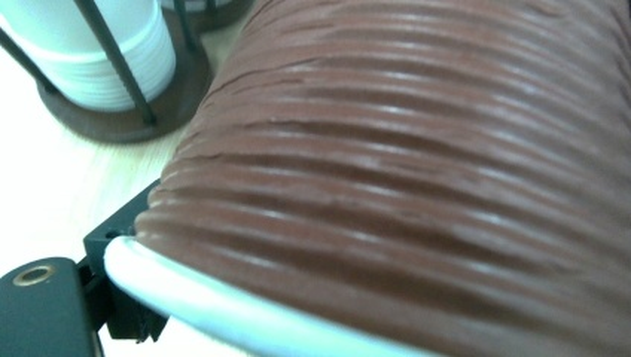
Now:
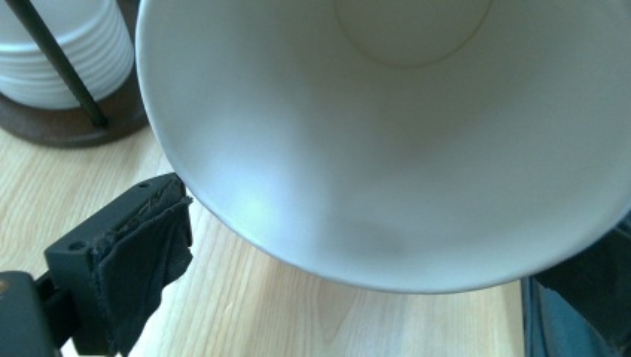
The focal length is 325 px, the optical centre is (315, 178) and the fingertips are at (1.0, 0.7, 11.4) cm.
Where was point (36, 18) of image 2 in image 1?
[106, 31]
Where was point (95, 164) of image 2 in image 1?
[147, 157]
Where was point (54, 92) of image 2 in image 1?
[113, 97]
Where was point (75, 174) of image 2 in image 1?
[130, 167]
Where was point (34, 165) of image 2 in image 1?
[97, 160]
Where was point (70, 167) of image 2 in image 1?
[126, 160]
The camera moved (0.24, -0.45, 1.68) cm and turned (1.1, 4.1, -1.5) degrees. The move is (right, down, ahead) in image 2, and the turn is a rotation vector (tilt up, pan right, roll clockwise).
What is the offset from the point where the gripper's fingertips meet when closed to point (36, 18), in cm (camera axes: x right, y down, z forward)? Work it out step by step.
Same point in image 1: (106, 31)
Lens distortion: small
Without the rotation = (106, 31) rotated by (-1.1, -4.1, 1.5) degrees = (78, 25)
Parallax in x = 78 - 36 = 42 px
Pixels from centre = 78 - 315 = -237 px
Depth = (focal length × move right - pixels from centre × move ahead) / parallax = (325 × 0.24 - (-237) × 1.68) / 42 = (78 - (-398.16)) / 42 = 476.16 / 42 = 11.3 cm
Right of the camera = (x - centre x) × depth / focal length = (36 - 315) × 11.3 / 325 = -9.7 cm
Down from the camera = (y - centre y) × depth / focal length = (18 - 178) × 11.3 / 325 = -5.6 cm
From the fingertips = (right, down, depth) - fingertips = (-9.7, -5.6, 11.3) - (1.0, 0.7, 11.4) = (-10.7, -6.3, -0.1) cm
Would closing now pinch that exact spot? no
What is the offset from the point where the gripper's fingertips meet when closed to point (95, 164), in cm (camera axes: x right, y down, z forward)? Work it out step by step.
Same point in image 1: (147, 157)
Lens distortion: small
Without the rotation = (147, 157) rotated by (-1.1, -4.1, 1.5) degrees = (117, 158)
Parallax in x = 117 - 95 = 22 px
Pixels from centre = 117 - 315 = -198 px
Depth = (focal length × move right - pixels from centre × move ahead) / parallax = (325 × 0.24 - (-198) × 1.68) / 22 = (78 - (-332.64)) / 22 = 410.64 / 22 = 18.7 cm
Right of the camera = (x - centre x) × depth / focal length = (95 - 315) × 18.7 / 325 = -12.7 cm
Down from the camera = (y - centre y) × depth / focal length = (164 - 178) × 18.7 / 325 = -0.8 cm
From the fingertips = (right, down, depth) - fingertips = (-12.7, -0.8, 18.7) - (1.0, 0.7, 11.4) = (-13.7, -1.5, 7.3) cm
Would closing now pinch that exact spot? no
